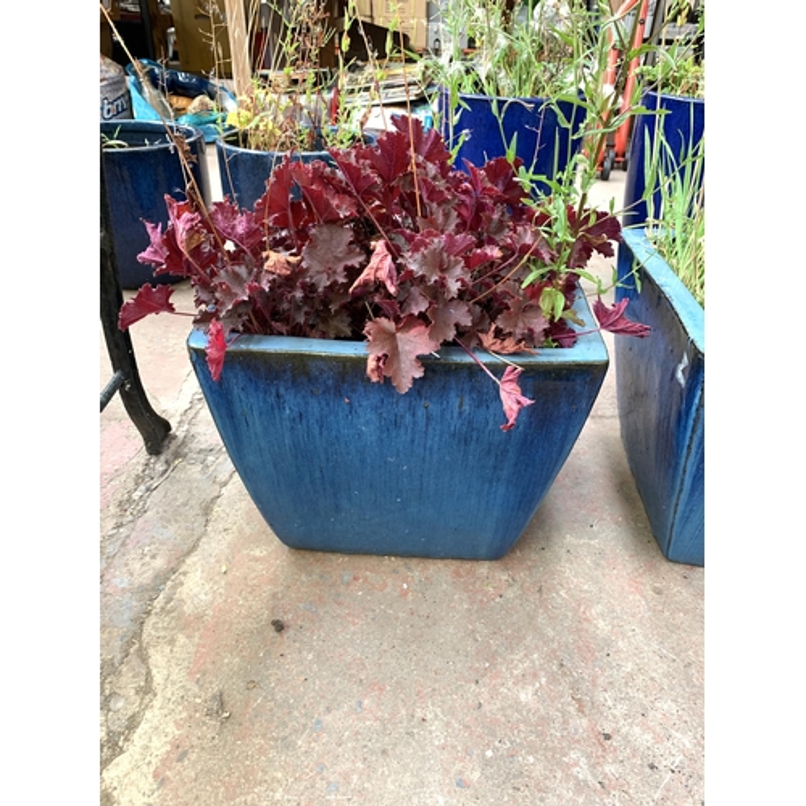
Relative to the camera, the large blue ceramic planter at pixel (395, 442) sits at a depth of 85.4 cm.
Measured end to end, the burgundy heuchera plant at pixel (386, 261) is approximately 43.3 cm.
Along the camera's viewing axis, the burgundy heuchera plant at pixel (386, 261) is 75.7 cm out.
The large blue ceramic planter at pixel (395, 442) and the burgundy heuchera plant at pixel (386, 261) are 18.6 cm apart.
